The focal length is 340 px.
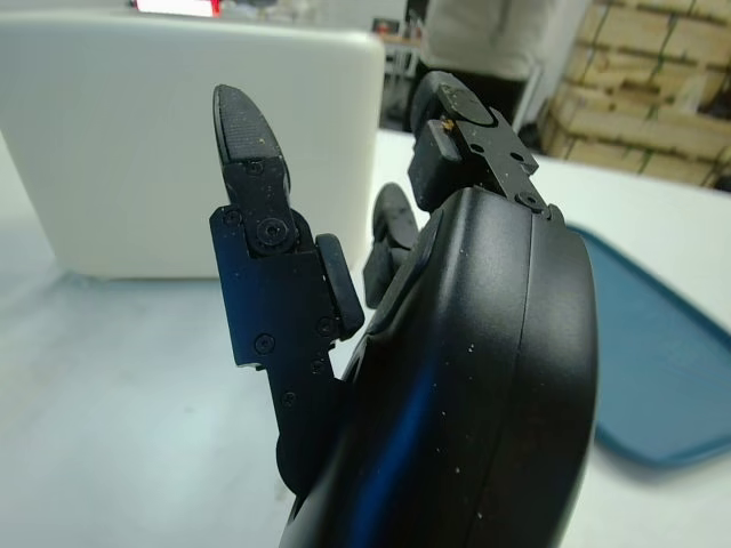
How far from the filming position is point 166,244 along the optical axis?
0.811ft

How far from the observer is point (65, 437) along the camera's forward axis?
0.604 feet

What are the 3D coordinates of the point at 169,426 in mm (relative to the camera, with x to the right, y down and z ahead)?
(-104, 90, 194)

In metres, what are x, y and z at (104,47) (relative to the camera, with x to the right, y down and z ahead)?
(-0.123, -0.109, 0.166)

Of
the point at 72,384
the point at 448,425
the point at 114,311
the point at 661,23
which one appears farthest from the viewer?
the point at 661,23

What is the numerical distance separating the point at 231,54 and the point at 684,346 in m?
0.359

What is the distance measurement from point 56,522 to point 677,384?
14.52 inches

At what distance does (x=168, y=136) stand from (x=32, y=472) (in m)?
0.192

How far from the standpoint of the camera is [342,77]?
7.05 inches

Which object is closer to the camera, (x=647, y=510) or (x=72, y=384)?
(x=647, y=510)

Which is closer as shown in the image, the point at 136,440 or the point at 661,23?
the point at 136,440

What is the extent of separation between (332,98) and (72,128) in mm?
148

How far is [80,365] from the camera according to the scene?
0.712ft

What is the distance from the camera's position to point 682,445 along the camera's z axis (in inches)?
7.69

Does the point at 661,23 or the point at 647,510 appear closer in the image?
the point at 647,510

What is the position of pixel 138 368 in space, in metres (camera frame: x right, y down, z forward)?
(-0.137, 0.064, 0.218)

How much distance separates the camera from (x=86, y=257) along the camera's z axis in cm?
24.9

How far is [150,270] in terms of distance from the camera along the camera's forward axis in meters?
0.261

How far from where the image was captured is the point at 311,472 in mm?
67

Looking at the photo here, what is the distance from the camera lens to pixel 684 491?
17.9 centimetres

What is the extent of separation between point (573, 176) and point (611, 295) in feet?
0.851

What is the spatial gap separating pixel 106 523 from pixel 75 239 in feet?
0.592

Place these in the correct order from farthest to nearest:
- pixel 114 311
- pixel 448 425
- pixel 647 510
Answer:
1. pixel 114 311
2. pixel 647 510
3. pixel 448 425
